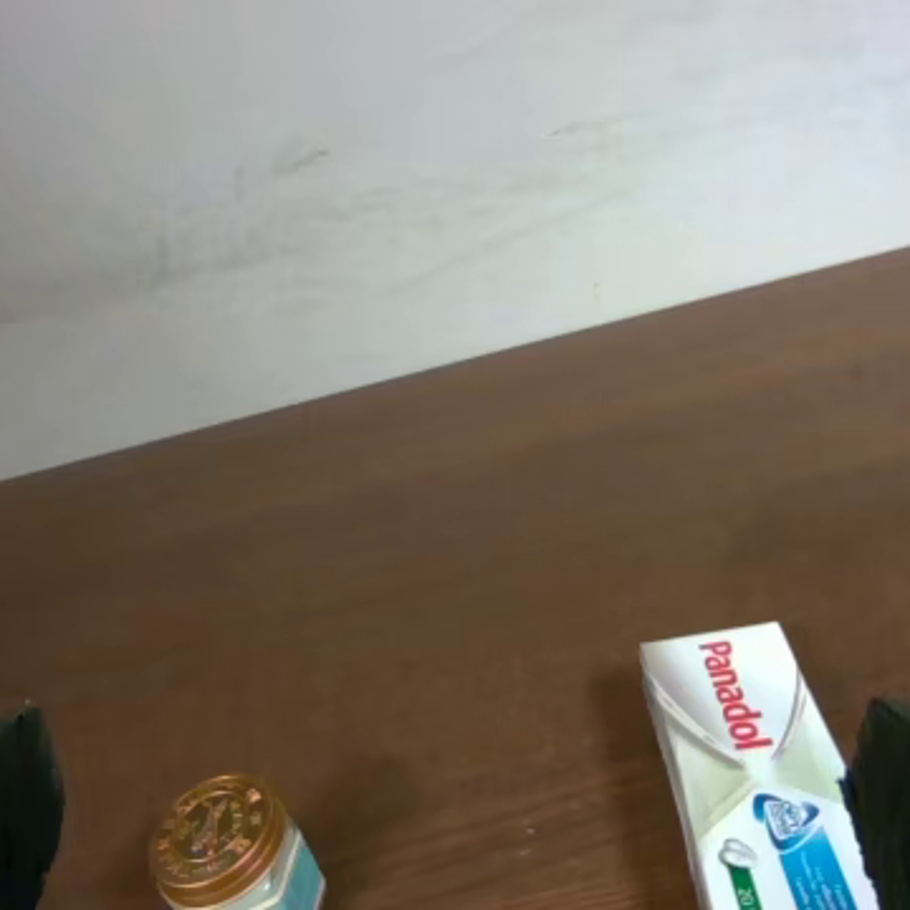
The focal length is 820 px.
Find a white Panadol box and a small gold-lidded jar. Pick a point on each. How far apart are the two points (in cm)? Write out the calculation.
White Panadol box: at (749, 749), depth ≈ 25.0 cm
Small gold-lidded jar: at (233, 860), depth ≈ 23.0 cm
Gap in the image plane ≈ 15.4 cm
Depth gap = 25.0 − 23.0 = 2.0 cm
Total distance = √(gap in the image plane² + depth gap²) = √(15.4² + 2.0²) = 15.5 cm
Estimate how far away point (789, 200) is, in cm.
60.2
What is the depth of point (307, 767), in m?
0.32
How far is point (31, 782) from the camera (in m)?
0.09
